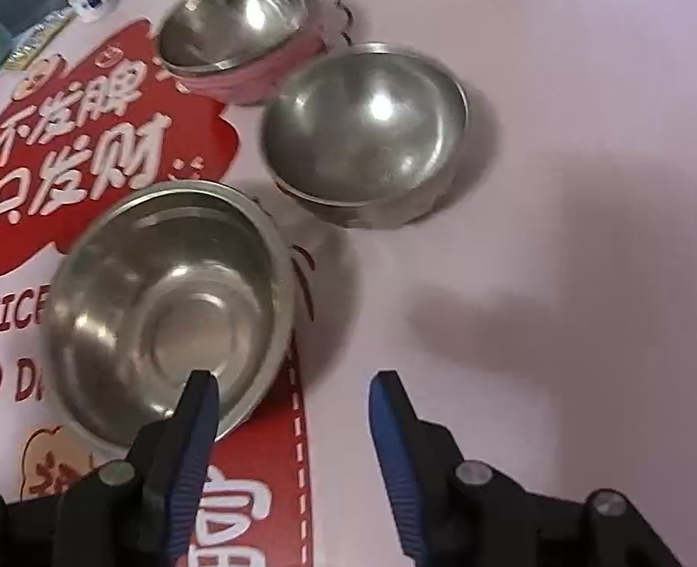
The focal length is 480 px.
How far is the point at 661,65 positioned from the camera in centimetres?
27.5

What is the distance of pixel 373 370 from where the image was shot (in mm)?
236

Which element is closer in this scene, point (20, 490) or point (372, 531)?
point (372, 531)

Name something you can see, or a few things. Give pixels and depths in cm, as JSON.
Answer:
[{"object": "pink bowl", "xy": [228, 88], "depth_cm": 27.7}]

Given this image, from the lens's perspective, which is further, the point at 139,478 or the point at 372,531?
the point at 372,531

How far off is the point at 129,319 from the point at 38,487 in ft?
0.44

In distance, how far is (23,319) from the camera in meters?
0.29

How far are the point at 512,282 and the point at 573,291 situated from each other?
0.113ft

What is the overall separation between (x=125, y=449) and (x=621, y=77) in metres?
0.39

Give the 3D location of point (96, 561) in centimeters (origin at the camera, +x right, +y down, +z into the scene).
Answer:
(-3.6, 4.3, 5.4)

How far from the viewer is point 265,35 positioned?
0.998 feet

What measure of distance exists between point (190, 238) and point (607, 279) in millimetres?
232

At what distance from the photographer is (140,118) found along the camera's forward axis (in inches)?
13.78

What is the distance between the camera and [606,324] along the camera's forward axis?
0.725 ft

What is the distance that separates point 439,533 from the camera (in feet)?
0.24

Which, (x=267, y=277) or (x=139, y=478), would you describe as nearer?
(x=139, y=478)

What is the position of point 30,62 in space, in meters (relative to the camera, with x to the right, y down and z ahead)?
(-0.405, -0.286, 0.458)

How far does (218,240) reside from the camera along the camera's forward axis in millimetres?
249
